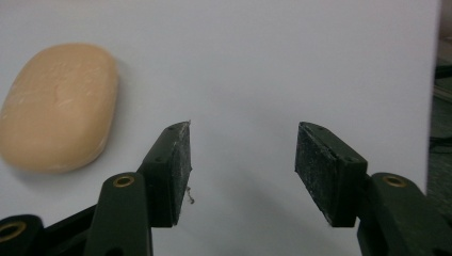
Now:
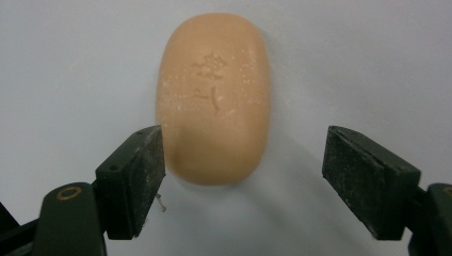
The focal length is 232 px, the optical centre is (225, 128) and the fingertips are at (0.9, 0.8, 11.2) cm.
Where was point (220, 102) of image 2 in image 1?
[60, 94]
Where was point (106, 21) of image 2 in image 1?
out of view
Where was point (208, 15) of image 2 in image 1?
[67, 43]
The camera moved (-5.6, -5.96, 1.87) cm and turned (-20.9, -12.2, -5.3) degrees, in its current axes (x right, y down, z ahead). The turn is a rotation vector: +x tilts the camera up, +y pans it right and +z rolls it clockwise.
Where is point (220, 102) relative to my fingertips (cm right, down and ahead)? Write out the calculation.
Same point in image 1: (60, 94)
Lens distortion: small
Corrected for the turn = (60, 94) rotated by (20.9, 12.2, 5.3) degrees = (117, -5)
Disparity in y = -5 - 102 = -107 px
Pixels from centre = -5 - 128 = -133 px
Depth = (focal length * move down - pixels from centre * move ahead) / disparity = (232 * (-5.96) - (-133) * 1.87) / (-107) = (-1382.72 - (-248.71)) / (-107) = -1134.01 / (-107) = 10.6 cm
Right of the camera = (x - centre x) * depth / focal length = (220 - 225) * 10.6 / 232 = -0.2 cm
Down from the camera = (y - centre y) * depth / focal length = (102 - 128) * 10.6 / 232 = -1.2 cm
Offset = (right, down, depth) - fingertips = (-0.2, -1.2, 10.6) - (0.9, 0.8, 11.2) = (-1.1, -2.0, -0.6) cm
Would the fingertips close on that exact spot? no
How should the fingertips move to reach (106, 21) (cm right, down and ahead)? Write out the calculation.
Same point in image 1: out of view, so can't triangulate
Depth by eye ~ 15.5 cm
Right of the camera = (x - centre x) * depth / focal length = (106 - 225) * 15.5 / 232 = -8.0 cm
Down from the camera = (y - centre y) * depth / focal length = (21 - 128) * 15.5 / 232 = -7.1 cm
Offset = (right, down, depth) - fingertips = (-8.0, -7.1, 15.5) - (0.9, 0.8, 11.2) = (-8.9, -7.9, 4.3) cm
Would the fingertips close on that exact spot? no
